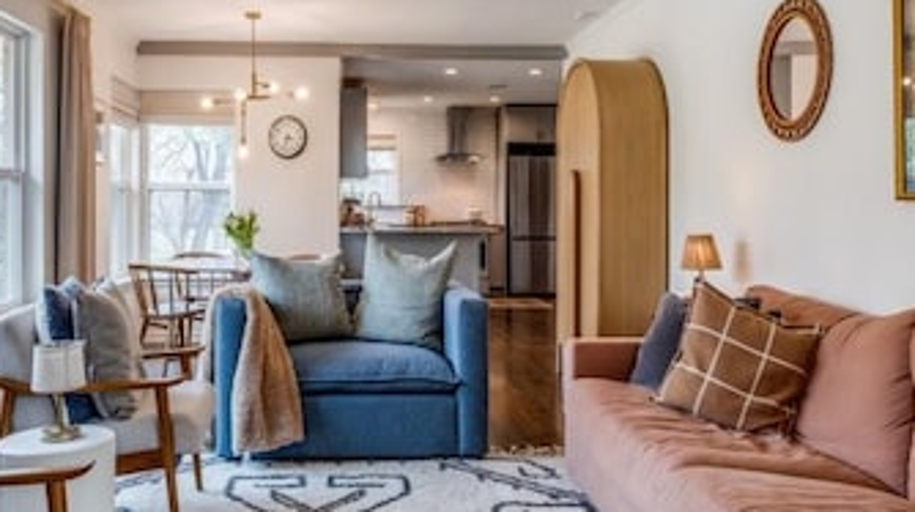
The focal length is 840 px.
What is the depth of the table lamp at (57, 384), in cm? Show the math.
Edge pixels: (56, 341), (62, 441)
True size ≈ 29.0 cm
Size in pixels = sqrt((62 - 56)^2 + (441 - 341)^2) = 100 px
Distance = focal length * true size / size in pixels = 840 * 29.0 / 100 = 243.6 cm
